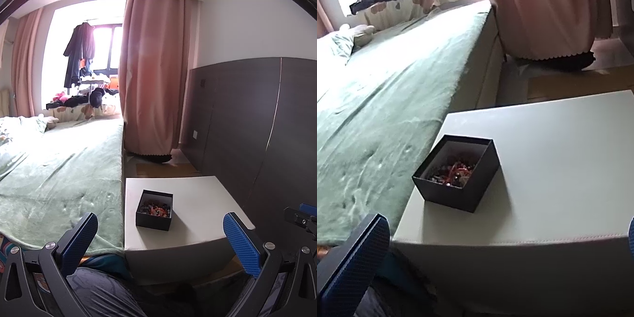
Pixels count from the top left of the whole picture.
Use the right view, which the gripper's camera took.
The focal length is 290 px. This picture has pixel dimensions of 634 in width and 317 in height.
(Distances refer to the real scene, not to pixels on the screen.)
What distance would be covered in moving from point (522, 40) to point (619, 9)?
711 millimetres

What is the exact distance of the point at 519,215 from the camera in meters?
0.421

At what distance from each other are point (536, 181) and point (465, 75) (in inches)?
23.79

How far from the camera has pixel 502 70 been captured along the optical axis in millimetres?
1792

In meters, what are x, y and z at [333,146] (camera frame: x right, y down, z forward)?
(-0.414, -0.026, 0.766)

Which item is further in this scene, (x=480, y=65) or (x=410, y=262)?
(x=480, y=65)

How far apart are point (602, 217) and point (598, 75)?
1.311m

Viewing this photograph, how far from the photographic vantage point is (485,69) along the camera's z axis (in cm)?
121.1

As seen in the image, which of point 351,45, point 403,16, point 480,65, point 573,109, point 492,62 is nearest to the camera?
point 573,109

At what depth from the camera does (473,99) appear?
1.001m

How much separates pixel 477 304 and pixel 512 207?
11.96 inches

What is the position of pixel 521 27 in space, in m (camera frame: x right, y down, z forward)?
(0.265, -0.777, 1.573)

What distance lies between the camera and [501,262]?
1.358ft

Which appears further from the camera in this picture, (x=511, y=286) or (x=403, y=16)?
(x=403, y=16)

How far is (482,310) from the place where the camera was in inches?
24.89

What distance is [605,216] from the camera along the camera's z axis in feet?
1.201

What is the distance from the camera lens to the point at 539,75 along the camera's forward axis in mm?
1630
